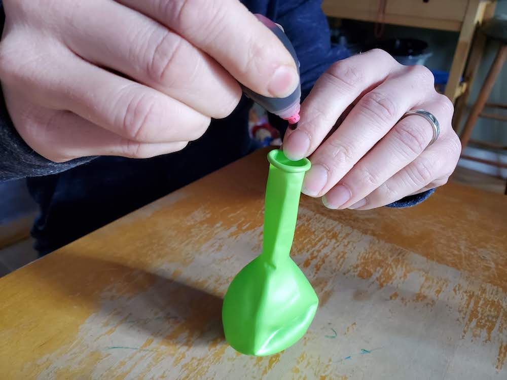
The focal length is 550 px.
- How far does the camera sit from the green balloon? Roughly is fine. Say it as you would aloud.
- Twenty-six centimetres
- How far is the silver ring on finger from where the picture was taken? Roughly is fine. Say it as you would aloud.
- Thirty centimetres
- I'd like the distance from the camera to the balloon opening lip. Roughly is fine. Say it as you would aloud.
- Twenty-five centimetres
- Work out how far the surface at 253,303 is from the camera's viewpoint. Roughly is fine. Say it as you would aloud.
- Twenty-six centimetres
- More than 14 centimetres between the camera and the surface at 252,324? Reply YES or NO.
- YES
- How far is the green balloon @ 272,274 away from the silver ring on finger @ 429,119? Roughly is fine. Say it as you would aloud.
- Twelve centimetres
